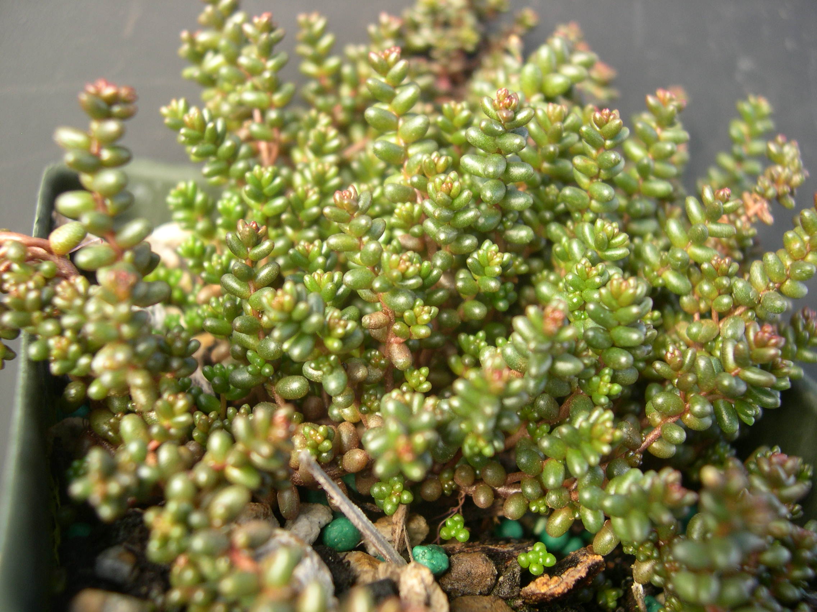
depth of the wood chip @ column 564, row 577 (mm): 87
camera range to the dried twig @ column 351, row 510 (mm): 83
